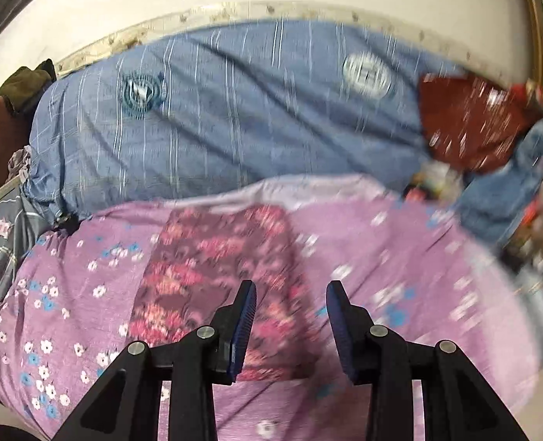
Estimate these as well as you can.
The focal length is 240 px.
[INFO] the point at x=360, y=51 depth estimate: 468 mm
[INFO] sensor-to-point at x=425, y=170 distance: 492 mm
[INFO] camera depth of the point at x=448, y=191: 429 mm
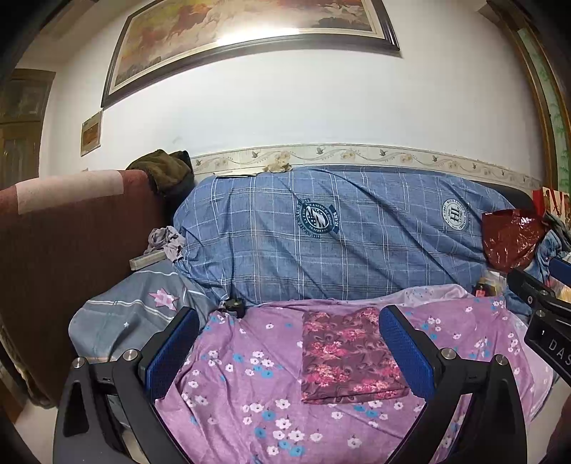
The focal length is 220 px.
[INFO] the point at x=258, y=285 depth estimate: 731 mm
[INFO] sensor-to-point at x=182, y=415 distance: 293 mm
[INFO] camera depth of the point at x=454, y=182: 709 mm
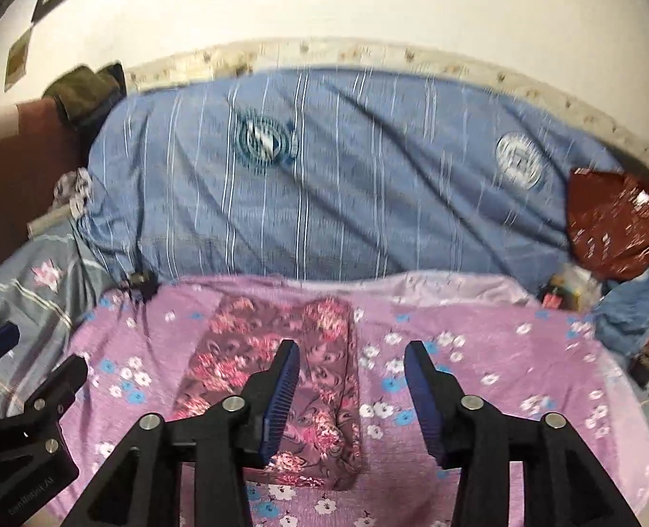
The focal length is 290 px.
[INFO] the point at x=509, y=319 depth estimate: 431 mm
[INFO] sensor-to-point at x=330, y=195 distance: 549 mm
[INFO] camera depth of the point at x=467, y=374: 373 mm
